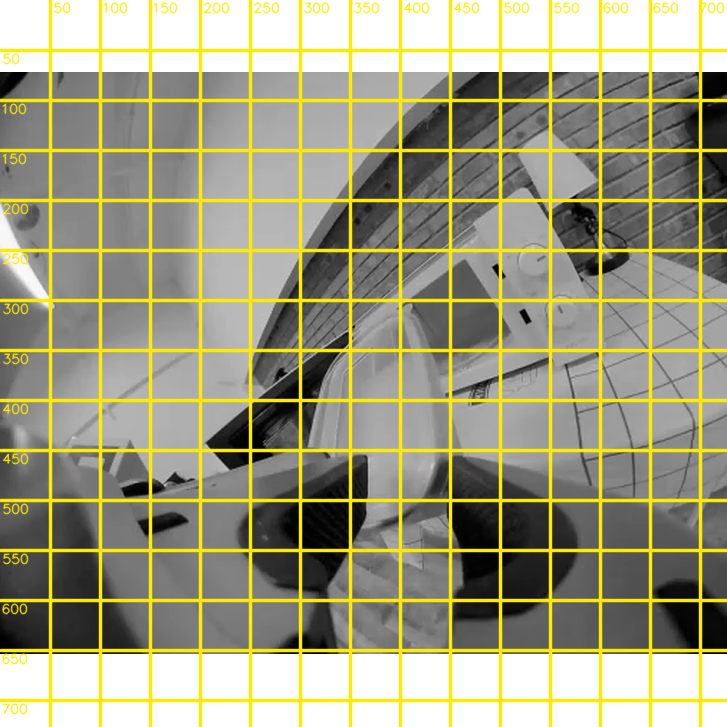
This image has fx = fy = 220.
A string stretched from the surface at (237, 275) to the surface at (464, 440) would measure one hundred sixty-one centimetres.
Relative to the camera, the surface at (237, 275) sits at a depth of one hundred thirty-five centimetres.
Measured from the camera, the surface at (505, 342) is thirty-five centimetres away.
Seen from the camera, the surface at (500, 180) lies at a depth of forty-five centimetres.
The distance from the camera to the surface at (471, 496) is eight centimetres.
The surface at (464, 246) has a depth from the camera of twenty-seven centimetres.
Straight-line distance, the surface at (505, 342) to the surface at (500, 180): fifty-four centimetres.
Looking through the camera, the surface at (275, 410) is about thirty-nine centimetres away.
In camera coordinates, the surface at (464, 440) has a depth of thirty-two centimetres.
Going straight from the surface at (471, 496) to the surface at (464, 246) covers thirty-one centimetres.
